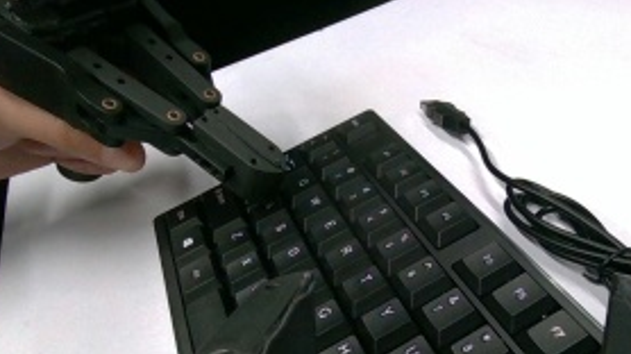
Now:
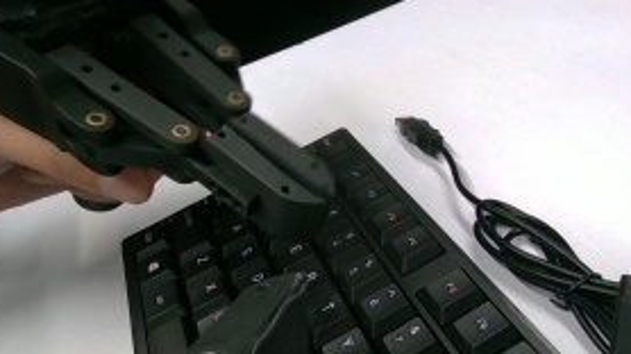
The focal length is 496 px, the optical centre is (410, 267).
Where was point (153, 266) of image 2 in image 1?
[187, 242]
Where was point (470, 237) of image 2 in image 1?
[501, 213]
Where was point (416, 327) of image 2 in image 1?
[454, 298]
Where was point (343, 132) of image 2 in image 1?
[371, 114]
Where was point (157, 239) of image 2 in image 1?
[190, 216]
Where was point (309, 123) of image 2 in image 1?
[334, 105]
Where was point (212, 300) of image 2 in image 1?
[249, 273]
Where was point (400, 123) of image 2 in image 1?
[425, 106]
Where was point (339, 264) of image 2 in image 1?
[374, 239]
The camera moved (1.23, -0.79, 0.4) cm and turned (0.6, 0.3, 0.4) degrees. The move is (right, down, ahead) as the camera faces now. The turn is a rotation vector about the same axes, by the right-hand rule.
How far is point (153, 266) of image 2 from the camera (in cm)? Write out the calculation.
Match in image 1: (187, 242)
Lens distortion: small
Corrected for the turn = (187, 242) rotated by (-0.6, -0.3, -0.4) degrees = (184, 249)
Shift in x = 184 - 153 = 31 px
Pixels from centre = 184 - 410 = -226 px
Depth = (focal length * move right - pixels from centre * move ahead) / shift = (496 * 1.23 - (-226) * 0.4) / 31 = (610.08 - (-90.4)) / 31 = 700.48 / 31 = 22.6 cm
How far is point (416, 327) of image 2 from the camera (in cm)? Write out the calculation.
Match in image 1: (454, 298)
Lens distortion: small
Corrected for the turn = (454, 298) rotated by (-0.6, -0.3, -0.4) degrees = (452, 303)
Shift in x = 452 - 416 = 36 px
Pixels from centre = 452 - 410 = 42 px
Depth = (focal length * move right - pixels from centre * move ahead) / shift = (496 * 1.23 - 42 * 0.4) / 36 = (610.08 - 16.8) / 36 = 593.28 / 36 = 16.5 cm
